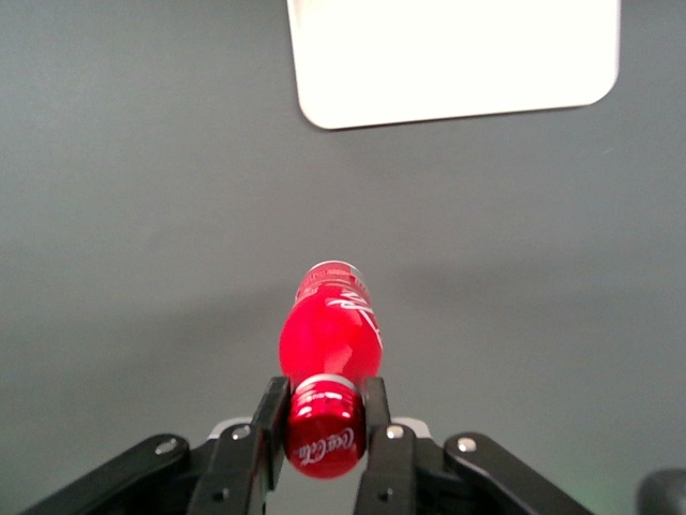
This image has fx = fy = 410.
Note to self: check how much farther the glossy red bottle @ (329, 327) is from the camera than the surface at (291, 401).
Roughly 1.1 inches
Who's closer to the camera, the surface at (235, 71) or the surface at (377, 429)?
The surface at (377, 429)
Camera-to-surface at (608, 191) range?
Roughly 20.8 inches
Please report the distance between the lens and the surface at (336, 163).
Roughly 19.1 inches
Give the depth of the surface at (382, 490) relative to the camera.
Roughly 3.1 inches
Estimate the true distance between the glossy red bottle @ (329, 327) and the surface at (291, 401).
Roughly 1.5 inches
